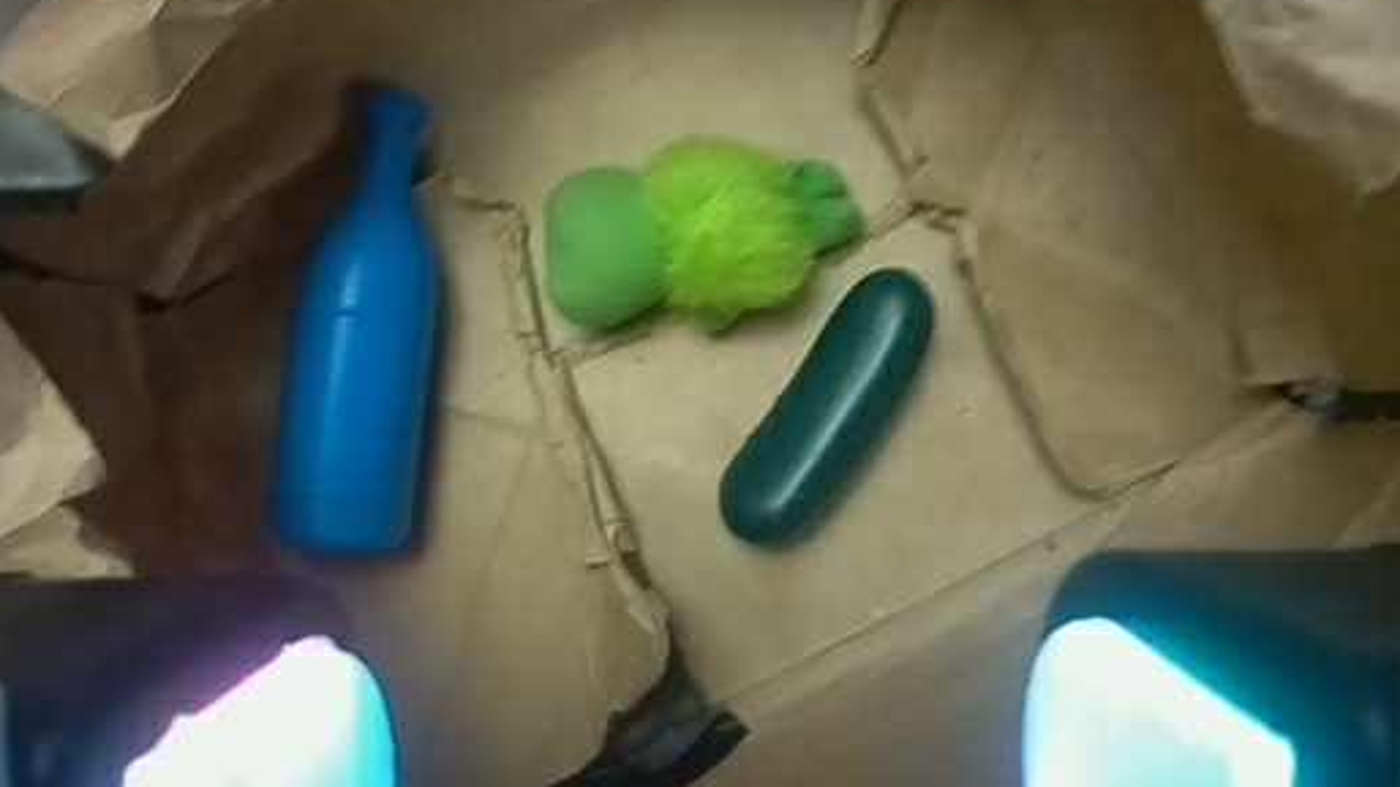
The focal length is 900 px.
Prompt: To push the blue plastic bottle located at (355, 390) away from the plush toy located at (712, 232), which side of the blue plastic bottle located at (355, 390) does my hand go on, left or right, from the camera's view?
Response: Right.

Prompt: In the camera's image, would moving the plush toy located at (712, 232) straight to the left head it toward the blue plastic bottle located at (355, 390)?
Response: Yes.

